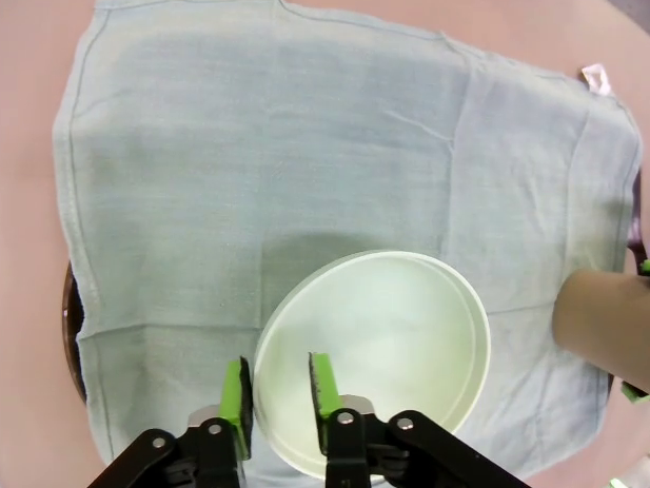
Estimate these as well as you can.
the spot at pixel 271,299 depth (from camera): 196 mm.
the spot at pixel 548,441 depth (from camera): 259 mm.
the spot at pixel 435,38 depth (from camera): 204 mm.
the spot at pixel 437,85 depth (from camera): 197 mm.
the spot at pixel 6,268 depth (from camera): 160 mm.
the spot at pixel 383,108 depth (from camera): 194 mm.
depth to the spot at pixel 60,103: 160 mm.
distance between the spot at pixel 60,103 and the spot at pixel 437,85: 208 mm.
